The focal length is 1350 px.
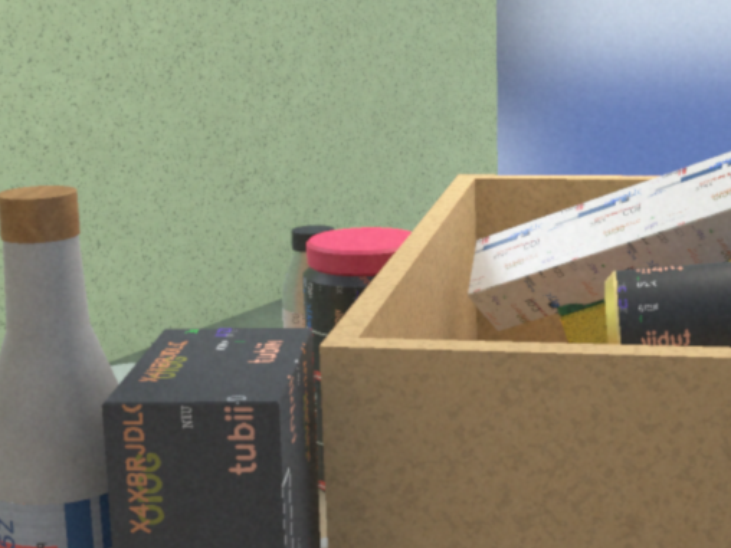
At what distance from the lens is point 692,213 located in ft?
2.284

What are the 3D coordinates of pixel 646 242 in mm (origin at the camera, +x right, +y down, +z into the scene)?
(149, -17, 710)

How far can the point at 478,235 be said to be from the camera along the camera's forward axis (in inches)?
35.32

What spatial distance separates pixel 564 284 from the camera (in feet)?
2.446

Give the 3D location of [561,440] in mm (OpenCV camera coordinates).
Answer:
(75, 64, 512)

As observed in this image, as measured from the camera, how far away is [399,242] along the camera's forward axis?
2.549 ft

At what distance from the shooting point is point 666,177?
727mm

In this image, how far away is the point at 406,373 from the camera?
0.518m

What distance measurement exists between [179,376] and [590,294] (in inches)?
12.37

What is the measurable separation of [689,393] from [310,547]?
0.544 ft

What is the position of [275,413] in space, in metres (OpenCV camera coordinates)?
(-0.031, 0.049, 0.472)

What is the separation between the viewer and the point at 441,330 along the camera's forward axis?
2.464 ft

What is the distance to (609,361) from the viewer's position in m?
0.501

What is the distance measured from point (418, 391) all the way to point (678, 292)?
0.116 metres

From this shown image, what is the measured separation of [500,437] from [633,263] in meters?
0.237

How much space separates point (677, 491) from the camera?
50.8 centimetres
